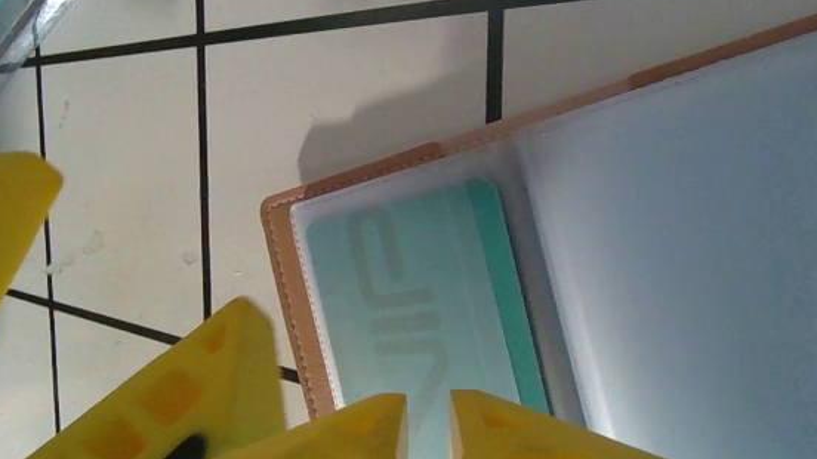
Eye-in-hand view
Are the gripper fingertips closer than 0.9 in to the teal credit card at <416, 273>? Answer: No
